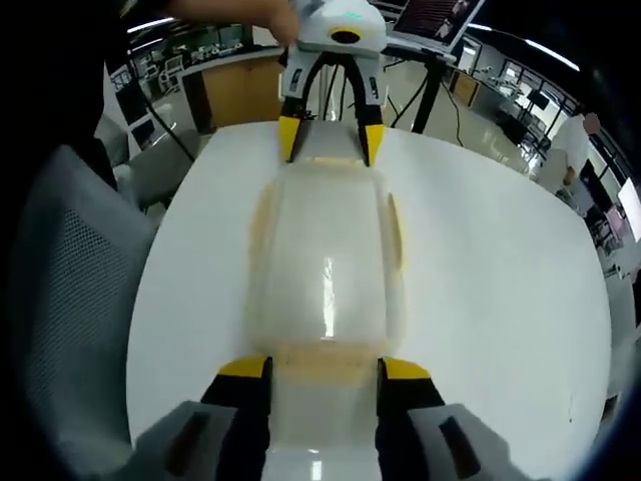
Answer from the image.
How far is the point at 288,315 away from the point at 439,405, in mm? ~109 millimetres
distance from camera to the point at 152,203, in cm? ~69.3 centimetres
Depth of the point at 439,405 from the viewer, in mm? ~58 millimetres
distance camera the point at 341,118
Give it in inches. ~66.5 inches
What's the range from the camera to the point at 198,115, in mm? ~1297 millimetres
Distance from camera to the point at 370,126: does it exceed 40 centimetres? No
